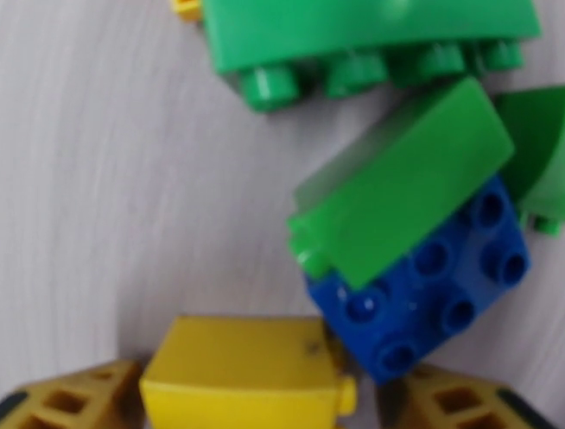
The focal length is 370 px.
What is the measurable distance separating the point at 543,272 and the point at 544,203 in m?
0.043

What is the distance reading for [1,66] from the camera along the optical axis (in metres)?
0.076

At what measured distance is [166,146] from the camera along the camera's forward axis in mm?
83

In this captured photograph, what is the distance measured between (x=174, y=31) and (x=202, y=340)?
7.5cm

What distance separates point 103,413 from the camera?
0.061 meters

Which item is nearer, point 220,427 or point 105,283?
point 220,427

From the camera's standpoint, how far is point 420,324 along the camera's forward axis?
0.072m

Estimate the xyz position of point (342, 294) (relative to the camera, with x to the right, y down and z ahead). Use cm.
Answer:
(1.2, 1.6, 7.0)

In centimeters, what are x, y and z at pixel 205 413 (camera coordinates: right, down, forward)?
(-1.5, 4.1, 6.4)

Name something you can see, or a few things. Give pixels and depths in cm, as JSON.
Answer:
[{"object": "blue brick", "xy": [434, 282], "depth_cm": 7.0}, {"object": "yellow brick", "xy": [243, 375], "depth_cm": 6.8}]

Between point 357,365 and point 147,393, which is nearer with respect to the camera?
point 147,393

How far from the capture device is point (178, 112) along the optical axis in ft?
0.267

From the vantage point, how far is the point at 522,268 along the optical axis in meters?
0.067

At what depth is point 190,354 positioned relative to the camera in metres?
0.074

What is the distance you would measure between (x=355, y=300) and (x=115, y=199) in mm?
63

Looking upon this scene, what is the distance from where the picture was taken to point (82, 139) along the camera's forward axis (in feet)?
0.269

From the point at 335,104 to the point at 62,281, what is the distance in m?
0.090
